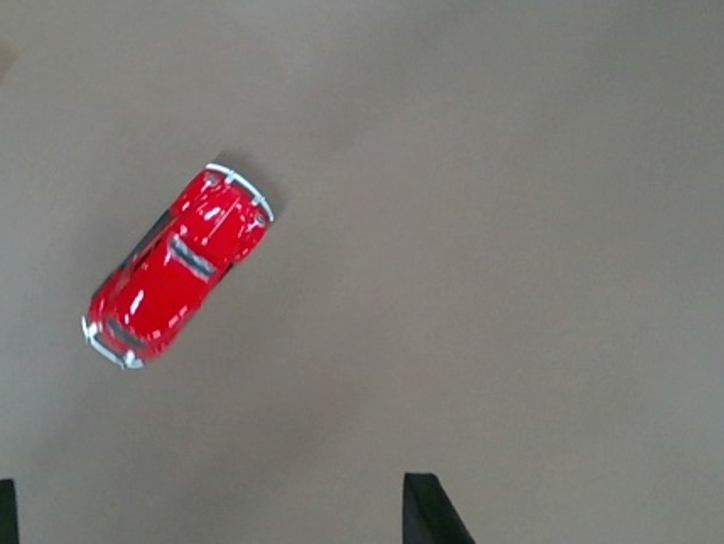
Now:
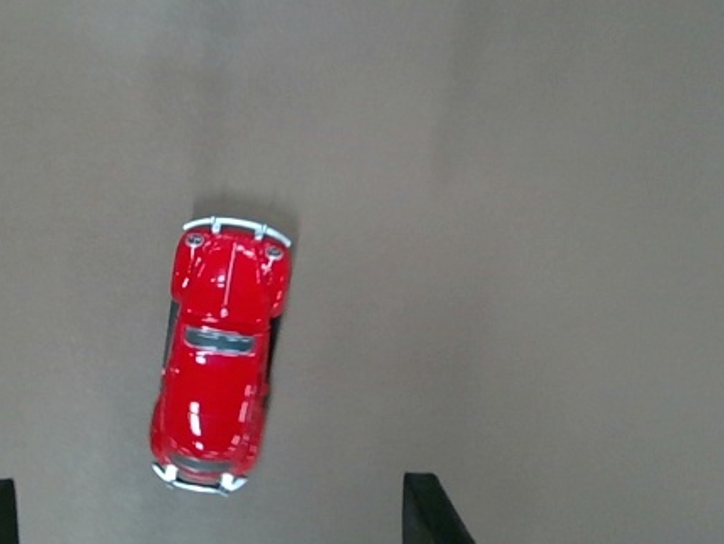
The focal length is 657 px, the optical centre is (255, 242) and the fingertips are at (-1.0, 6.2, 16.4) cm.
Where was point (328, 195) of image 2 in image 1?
[315, 201]
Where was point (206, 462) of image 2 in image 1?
[128, 336]
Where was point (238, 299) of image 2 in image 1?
[219, 238]
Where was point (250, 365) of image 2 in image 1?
[200, 288]
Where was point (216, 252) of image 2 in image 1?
[220, 197]
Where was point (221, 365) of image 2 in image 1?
[180, 276]
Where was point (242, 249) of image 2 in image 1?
[240, 206]
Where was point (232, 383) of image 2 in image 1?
[179, 293]
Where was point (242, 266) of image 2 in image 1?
[233, 216]
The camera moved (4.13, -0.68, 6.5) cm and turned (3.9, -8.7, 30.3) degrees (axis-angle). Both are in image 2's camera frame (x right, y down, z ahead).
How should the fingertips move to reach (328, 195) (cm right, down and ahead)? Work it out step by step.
Same point in image 1: (315, 201)
Lens distortion: small
Without the rotation = (315, 201) rotated by (-3.9, 8.7, -30.3) degrees = (395, 192)
Parallax in x = 395 - 328 = 67 px
Pixels from centre = 395 - 255 = 140 px
Depth = (focal length · move right - pixels from centre · move ahead) / parallax = (657 · 4.13 - 140 · 6.5) / 67 = (2713.41 - 910) / 67 = 1803.41 / 67 = 26.9 cm
Right of the camera = (x - centre x) · depth / focal length = (328 - 255) · 26.9 / 657 = 3.0 cm
Down from the camera = (y - centre y) · depth / focal length = (195 - 242) · 26.9 / 657 = -1.9 cm
From the fingertips = (right, down, depth) - fingertips = (3.0, -1.9, 26.9) - (-1.0, 6.2, 16.4) = (4.0, -8.1, 10.5) cm
Between the fingers? no
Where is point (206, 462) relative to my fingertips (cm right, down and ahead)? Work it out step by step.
Same point in image 1: (128, 336)
Lens distortion: small
Without the rotation = (128, 336) rotated by (-3.9, 8.7, -30.3) degrees = (300, 405)
Parallax in x = 300 - 206 = 94 px
Pixels from centre = 300 - 255 = 45 px
Depth = (focal length · move right - pixels from centre · move ahead) / parallax = (657 · 4.13 - 45 · 6.5) / 94 = (2713.41 - 292.5) / 94 = 2420.91 / 94 = 25.8 cm
Right of the camera = (x - centre x) · depth / focal length = (206 - 255) · 25.8 / 657 = -1.9 cm
Down from the camera = (y - centre y) · depth / focal length = (462 - 242) · 25.8 / 657 = 8.6 cm
From the fingertips = (right, down, depth) - fingertips = (-1.9, 8.6, 25.8) - (-1.0, 6.2, 16.4) = (-0.9, 2.4, 9.4) cm
Between the fingers? no
